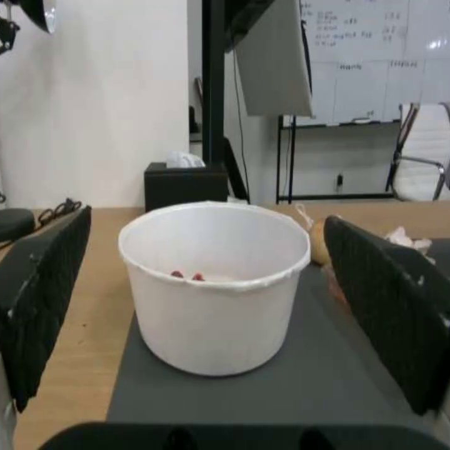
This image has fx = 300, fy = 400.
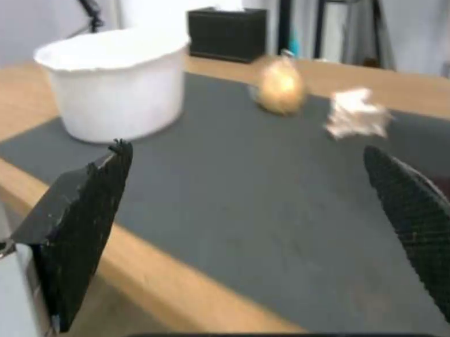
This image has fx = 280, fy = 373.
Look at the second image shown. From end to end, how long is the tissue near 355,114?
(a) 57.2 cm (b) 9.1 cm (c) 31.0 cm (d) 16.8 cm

(b) 9.1 cm

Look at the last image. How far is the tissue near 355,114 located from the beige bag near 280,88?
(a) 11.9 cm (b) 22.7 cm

(a) 11.9 cm

